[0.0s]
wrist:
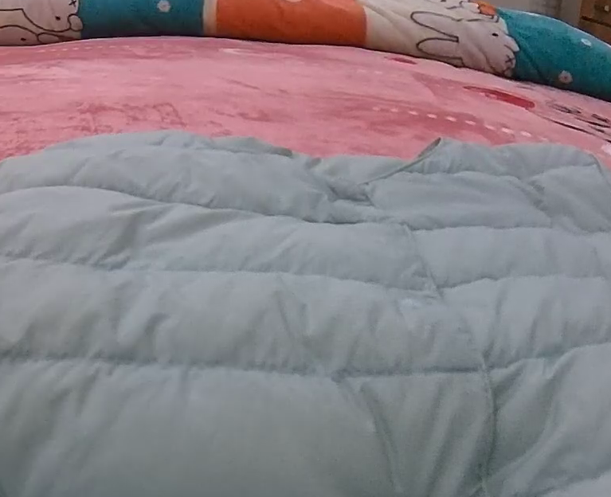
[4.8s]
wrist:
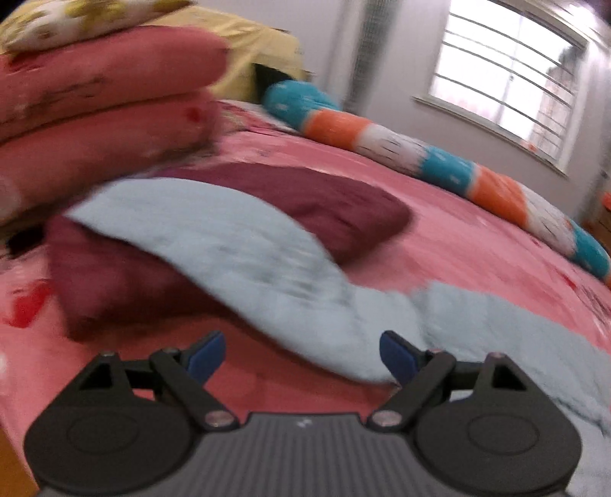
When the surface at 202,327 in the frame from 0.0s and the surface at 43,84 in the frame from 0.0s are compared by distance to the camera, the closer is the surface at 202,327 in the frame from 0.0s.
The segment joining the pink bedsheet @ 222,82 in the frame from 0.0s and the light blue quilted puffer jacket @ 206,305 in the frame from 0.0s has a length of 41.0 centimeters.
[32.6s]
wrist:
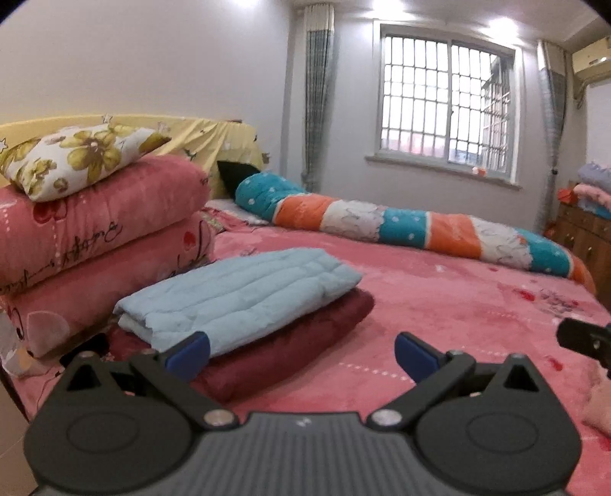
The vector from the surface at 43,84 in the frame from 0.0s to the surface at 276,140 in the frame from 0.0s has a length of 25.5 centimeters.
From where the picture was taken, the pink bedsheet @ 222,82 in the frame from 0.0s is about 52.0 centimeters away.
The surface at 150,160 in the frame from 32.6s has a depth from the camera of 58.0 centimeters.
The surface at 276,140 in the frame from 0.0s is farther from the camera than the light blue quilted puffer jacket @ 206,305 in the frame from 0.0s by 23.9 centimeters.
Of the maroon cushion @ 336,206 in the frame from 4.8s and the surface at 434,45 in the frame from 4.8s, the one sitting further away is the surface at 434,45 in the frame from 4.8s.
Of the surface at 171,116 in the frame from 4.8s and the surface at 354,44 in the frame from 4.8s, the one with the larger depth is the surface at 354,44 in the frame from 4.8s.
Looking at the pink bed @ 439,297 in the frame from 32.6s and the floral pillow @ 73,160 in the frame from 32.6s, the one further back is the pink bed.
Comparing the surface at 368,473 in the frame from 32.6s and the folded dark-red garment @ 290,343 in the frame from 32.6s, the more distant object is the folded dark-red garment @ 290,343 in the frame from 32.6s.
